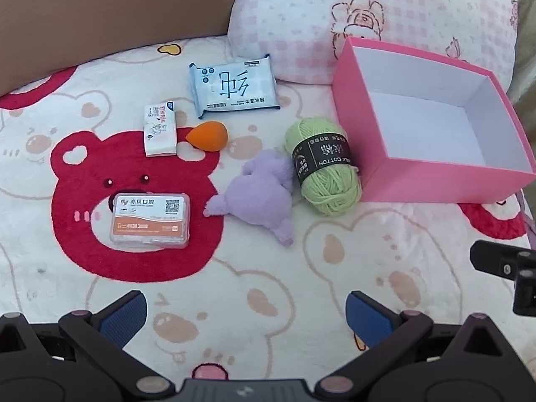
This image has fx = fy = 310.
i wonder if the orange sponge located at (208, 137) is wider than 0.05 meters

No

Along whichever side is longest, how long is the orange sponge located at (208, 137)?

It measures roughly 0.054 meters.

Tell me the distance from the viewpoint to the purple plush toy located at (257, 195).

Its depth is about 0.349 meters.

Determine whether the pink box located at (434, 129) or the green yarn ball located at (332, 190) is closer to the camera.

The green yarn ball, by the look of it.

